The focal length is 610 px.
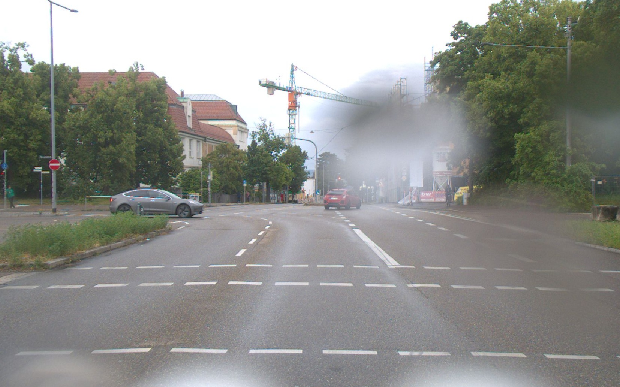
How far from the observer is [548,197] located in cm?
3553

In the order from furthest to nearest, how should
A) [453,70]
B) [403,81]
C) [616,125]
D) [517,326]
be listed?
[403,81] → [453,70] → [616,125] → [517,326]

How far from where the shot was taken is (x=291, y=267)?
11545 millimetres

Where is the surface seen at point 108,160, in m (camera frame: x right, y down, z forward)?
(-16.94, -2.68, 51.51)

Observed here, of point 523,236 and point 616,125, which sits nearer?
point 523,236

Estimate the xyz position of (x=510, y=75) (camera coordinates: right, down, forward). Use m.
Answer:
(13.42, -7.53, 40.04)

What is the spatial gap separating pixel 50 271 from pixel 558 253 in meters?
11.6

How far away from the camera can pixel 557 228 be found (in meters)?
19.8

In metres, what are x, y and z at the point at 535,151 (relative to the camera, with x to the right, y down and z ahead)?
(13.72, -2.46, 36.45)

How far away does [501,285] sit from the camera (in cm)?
951

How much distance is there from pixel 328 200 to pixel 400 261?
29.9 m

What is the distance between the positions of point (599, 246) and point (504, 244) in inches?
99.1

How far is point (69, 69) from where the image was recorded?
62.0 metres

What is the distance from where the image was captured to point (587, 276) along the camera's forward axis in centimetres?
1079

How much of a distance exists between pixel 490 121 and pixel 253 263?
1217 inches

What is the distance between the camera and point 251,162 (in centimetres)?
8010

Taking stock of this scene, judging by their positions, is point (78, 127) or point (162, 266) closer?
point (162, 266)

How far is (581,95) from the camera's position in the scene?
125 ft

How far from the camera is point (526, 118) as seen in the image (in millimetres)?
38328

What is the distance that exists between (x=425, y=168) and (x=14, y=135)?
1889 inches

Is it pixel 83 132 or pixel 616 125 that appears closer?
pixel 616 125

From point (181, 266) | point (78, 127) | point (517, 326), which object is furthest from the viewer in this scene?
point (78, 127)

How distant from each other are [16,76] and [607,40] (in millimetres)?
48987
